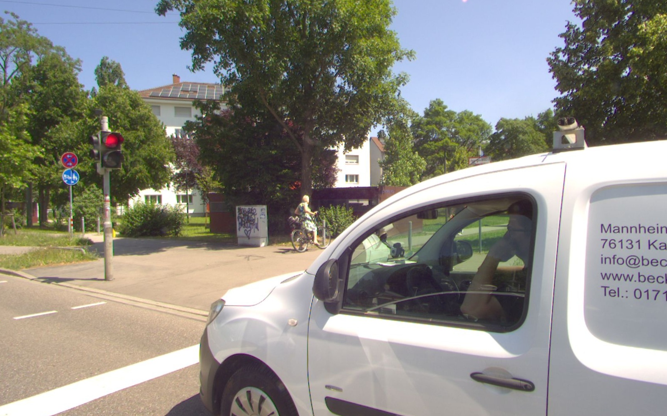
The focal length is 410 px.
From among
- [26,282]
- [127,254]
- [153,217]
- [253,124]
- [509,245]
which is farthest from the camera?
[153,217]

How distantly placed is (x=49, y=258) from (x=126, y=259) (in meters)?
1.90

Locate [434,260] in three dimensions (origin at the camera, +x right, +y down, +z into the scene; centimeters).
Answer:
(83, 41, 330)

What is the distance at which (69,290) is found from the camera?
8101mm

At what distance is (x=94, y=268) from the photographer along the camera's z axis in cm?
1035

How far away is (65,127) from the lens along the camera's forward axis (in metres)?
32.7

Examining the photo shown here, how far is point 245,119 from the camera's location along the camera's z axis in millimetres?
17487

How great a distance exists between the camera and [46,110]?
113 feet

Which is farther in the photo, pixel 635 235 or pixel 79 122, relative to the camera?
pixel 79 122

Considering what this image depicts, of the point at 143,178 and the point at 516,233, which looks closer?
the point at 516,233

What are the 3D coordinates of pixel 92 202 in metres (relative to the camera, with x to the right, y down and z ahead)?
(-15.02, -0.31, 26.49)

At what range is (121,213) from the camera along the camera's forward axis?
20263 millimetres

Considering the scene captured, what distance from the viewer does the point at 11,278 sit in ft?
31.3

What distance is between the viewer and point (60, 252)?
1175cm

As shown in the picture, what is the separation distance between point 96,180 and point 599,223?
32.4m

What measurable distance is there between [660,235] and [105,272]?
31.7ft

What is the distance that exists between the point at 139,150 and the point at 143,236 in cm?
1271

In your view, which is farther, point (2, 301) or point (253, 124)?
point (253, 124)

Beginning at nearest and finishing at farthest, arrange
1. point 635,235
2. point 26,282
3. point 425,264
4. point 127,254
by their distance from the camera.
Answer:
1. point 635,235
2. point 425,264
3. point 26,282
4. point 127,254

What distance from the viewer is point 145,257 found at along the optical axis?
12008mm

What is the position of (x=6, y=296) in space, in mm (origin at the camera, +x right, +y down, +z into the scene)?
(-5776, 1510, 7566)

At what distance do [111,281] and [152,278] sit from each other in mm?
808

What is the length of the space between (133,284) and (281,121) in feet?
29.6
